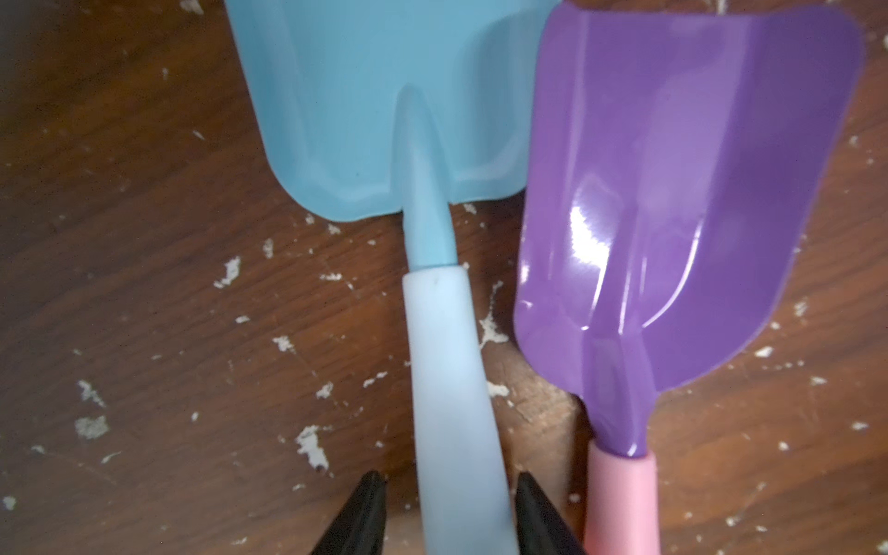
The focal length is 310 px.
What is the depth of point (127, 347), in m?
0.09
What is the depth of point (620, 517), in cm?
8.6
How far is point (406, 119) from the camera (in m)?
0.08
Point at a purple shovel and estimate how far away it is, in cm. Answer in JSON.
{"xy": [689, 112], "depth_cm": 7.9}
